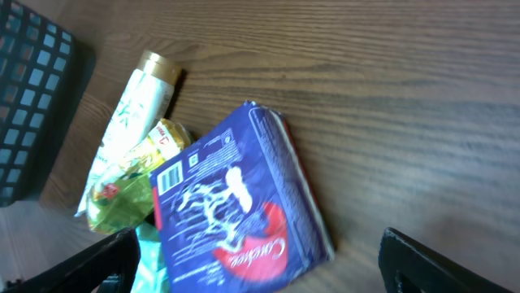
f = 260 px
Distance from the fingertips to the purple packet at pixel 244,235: seven centimetres.
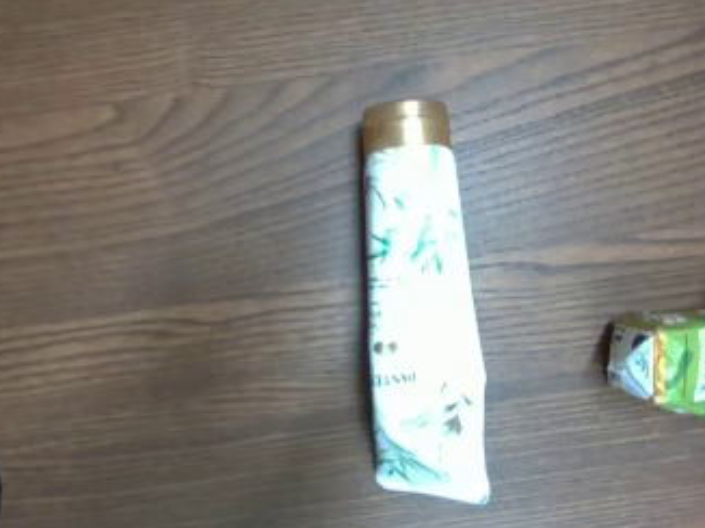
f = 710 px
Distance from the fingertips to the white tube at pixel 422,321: twenty-six centimetres.
